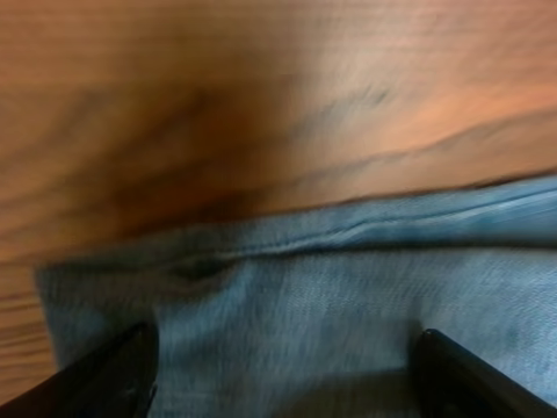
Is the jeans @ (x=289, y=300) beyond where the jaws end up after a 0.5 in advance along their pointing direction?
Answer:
yep
